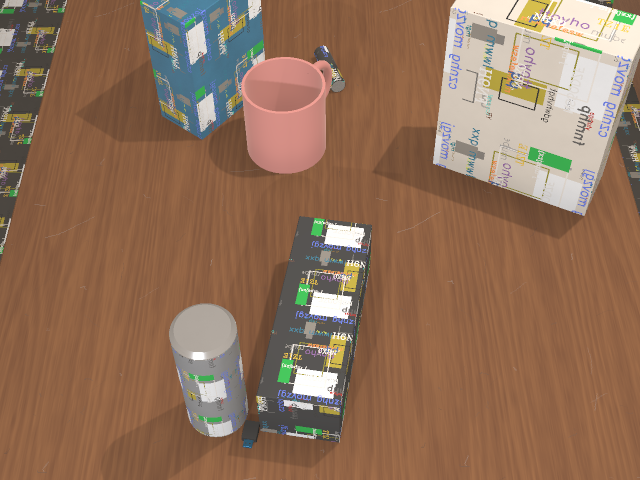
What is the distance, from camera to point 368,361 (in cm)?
87.8

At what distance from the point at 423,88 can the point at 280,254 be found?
11.53 inches

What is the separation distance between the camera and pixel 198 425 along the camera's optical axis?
0.819 meters

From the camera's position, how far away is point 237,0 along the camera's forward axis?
38.88 inches

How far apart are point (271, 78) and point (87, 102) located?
9.03 inches

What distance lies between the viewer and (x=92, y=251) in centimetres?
96.4

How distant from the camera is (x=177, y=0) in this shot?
3.158 ft

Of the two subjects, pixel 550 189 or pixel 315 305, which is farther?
pixel 550 189

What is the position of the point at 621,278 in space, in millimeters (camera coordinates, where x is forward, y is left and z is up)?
(934, -296, -38)

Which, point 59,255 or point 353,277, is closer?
point 353,277

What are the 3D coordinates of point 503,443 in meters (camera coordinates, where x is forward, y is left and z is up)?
(0.824, -0.159, -0.176)

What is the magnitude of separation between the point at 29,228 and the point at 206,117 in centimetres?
22.3

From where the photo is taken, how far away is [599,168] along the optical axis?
3.060 feet

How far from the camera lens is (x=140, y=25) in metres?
1.191

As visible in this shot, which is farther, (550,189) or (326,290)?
(550,189)

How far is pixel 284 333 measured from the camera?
0.824 m

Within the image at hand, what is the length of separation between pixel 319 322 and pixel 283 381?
66mm
